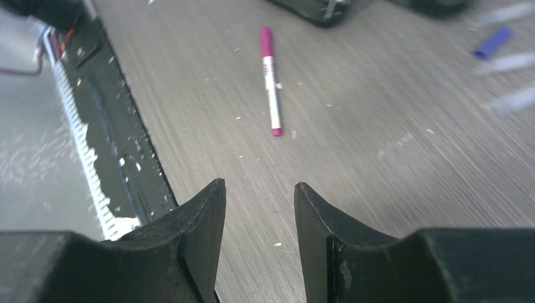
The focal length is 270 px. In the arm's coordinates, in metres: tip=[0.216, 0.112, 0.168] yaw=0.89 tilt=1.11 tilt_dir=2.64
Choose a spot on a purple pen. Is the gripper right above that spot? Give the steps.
Purple pen: pixel (266, 44)
Going straight down, the gripper lands at: (308, 200)
Gap right in the image ≈ -0.043 m
Gap up in the image ≈ 0.189 m
Image right, in the arm's axes = (cos(yaw), sin(yaw)) = (cos(0.89), sin(0.89)) = (0.629, 0.777)
Image up, in the arm's axes = (-sin(yaw), cos(yaw)) = (-0.777, 0.629)
Move = gap right · image right + gap up · image up = -0.043 · (0.629, 0.777) + 0.189 · (-0.777, 0.629) = (-0.174, 0.085) m
Target = tip + move = (0.216, 0.112) + (-0.174, 0.085) = (0.042, 0.197) m
Distance to move = √((-0.174)² + 0.085²) = 0.194 m
Lined up (within 0.02 m)? 0.194 ≥ 0.02, so no
